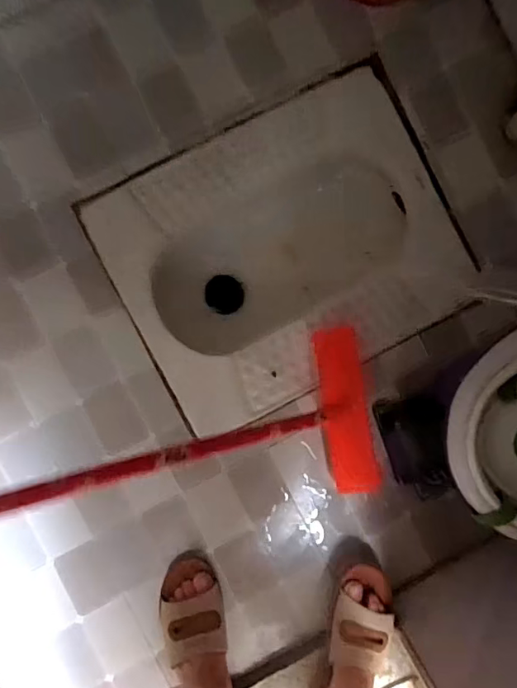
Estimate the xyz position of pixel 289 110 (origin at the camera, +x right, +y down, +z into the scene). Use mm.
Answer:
(48, -364, 799)

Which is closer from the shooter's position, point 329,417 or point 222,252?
point 329,417

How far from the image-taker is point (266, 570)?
0.805m

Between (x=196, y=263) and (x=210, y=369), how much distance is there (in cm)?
19.6

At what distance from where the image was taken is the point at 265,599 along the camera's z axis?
2.629ft

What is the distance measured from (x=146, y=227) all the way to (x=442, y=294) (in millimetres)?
472

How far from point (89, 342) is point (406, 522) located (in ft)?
1.866

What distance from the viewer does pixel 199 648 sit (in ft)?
2.414

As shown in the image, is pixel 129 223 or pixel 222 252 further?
pixel 222 252

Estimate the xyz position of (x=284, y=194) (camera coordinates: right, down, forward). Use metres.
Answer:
(0.043, -0.249, 0.854)

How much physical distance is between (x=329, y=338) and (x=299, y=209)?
246mm

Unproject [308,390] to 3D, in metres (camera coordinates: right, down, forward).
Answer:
(0.077, 0.072, 0.795)

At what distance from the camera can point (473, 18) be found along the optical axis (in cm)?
79.0

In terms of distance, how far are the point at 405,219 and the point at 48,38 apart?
60.8cm

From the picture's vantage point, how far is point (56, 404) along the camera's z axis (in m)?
0.785

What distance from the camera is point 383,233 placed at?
87.3cm

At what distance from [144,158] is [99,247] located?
0.152 m

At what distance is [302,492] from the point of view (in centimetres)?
81.7

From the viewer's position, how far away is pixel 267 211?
86.5cm

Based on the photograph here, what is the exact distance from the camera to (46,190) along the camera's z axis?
0.772m
